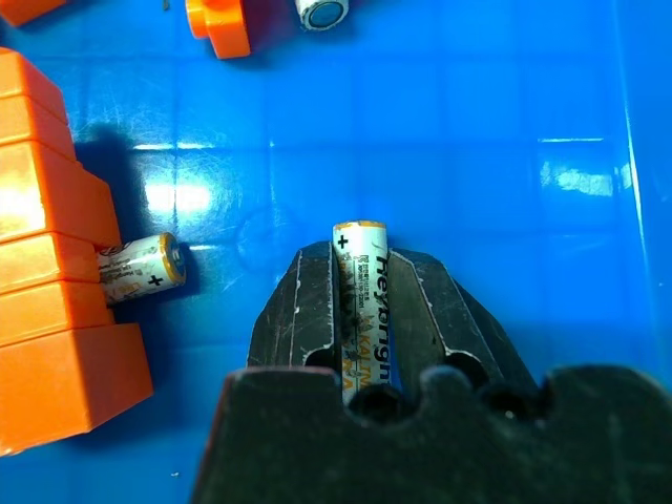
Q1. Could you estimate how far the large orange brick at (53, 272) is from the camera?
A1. 76 millimetres

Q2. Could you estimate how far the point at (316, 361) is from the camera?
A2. 67 millimetres

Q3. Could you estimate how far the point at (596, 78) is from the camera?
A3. 121 millimetres

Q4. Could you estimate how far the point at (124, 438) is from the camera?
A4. 97 millimetres

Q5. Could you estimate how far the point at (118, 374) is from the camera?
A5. 86 millimetres

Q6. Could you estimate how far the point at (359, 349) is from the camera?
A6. 104 millimetres

